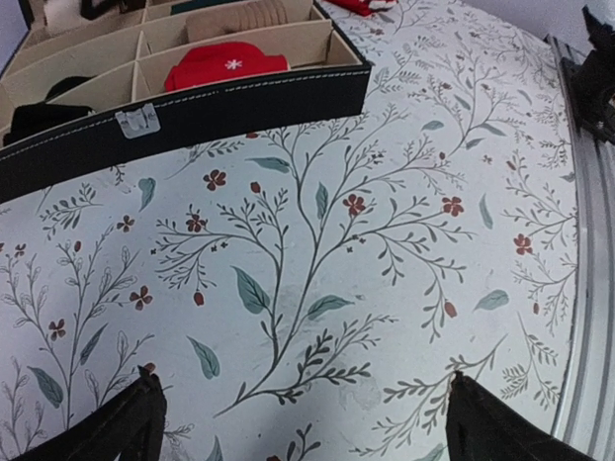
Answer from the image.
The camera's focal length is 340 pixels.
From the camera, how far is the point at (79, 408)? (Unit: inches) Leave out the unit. 5.6
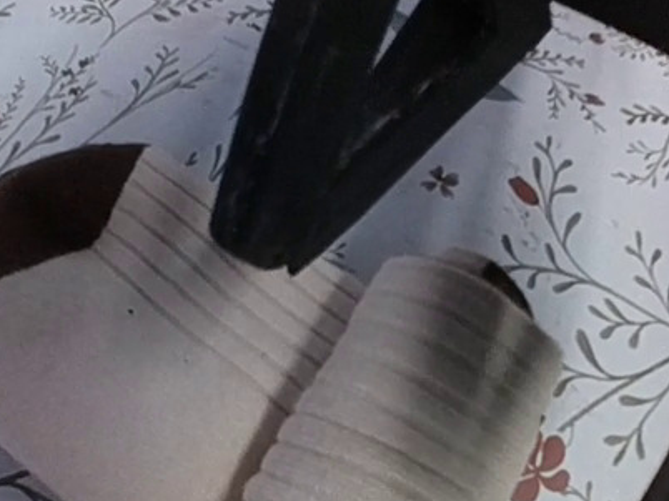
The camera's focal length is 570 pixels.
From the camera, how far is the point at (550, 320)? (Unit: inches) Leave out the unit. 5.4
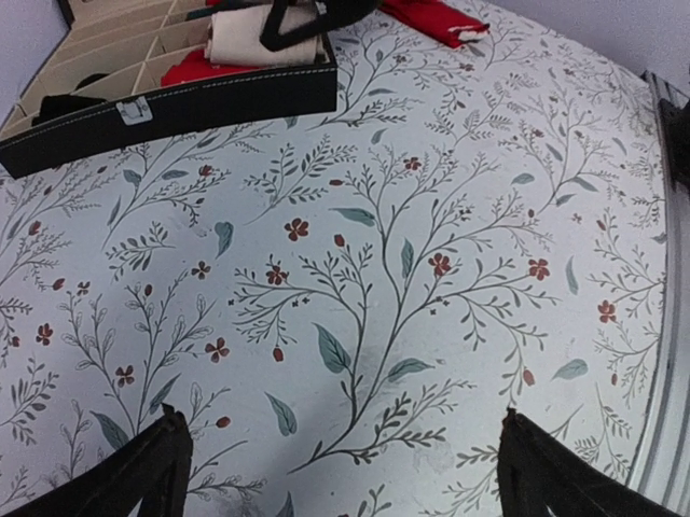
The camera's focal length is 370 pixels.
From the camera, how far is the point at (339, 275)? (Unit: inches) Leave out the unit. 8.8
